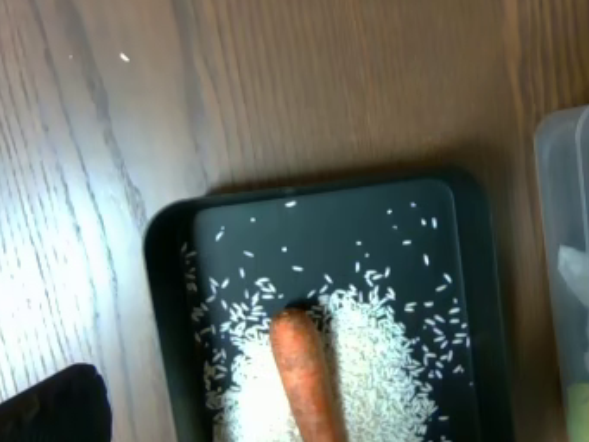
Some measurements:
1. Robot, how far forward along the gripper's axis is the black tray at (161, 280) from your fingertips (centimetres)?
Approx. 19.2 cm.
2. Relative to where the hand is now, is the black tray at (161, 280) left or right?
Easy: left.
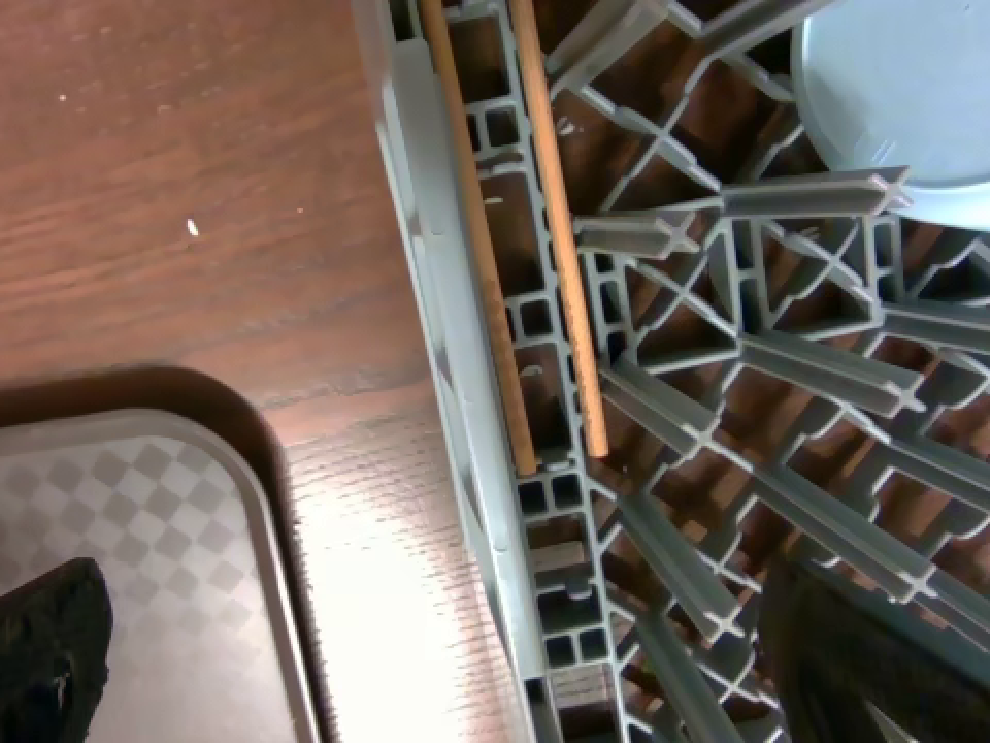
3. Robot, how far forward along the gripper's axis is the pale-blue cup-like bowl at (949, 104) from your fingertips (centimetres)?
Approx. 9.9 cm.
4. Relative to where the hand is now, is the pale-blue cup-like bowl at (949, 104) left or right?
Easy: right.
